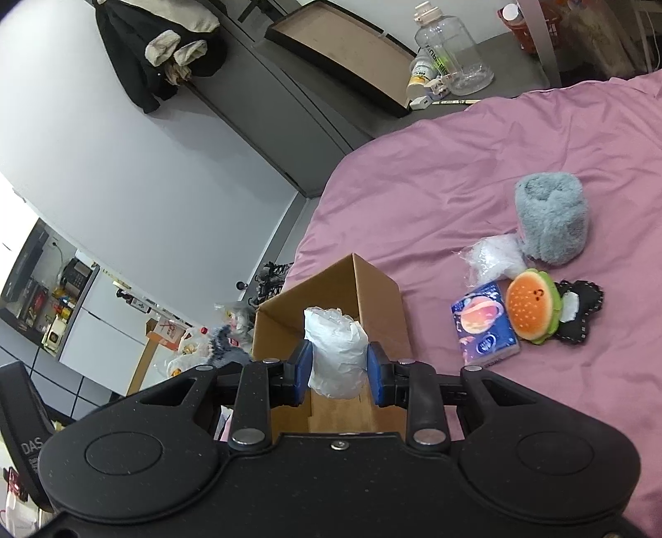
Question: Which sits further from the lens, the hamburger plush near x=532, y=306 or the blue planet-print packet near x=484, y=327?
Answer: The farther one is the blue planet-print packet.

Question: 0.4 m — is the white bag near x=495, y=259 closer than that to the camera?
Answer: Yep

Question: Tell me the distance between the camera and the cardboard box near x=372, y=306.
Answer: I'd say 0.271 m.

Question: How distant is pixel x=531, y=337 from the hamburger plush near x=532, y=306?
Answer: It's about 0.025 m.

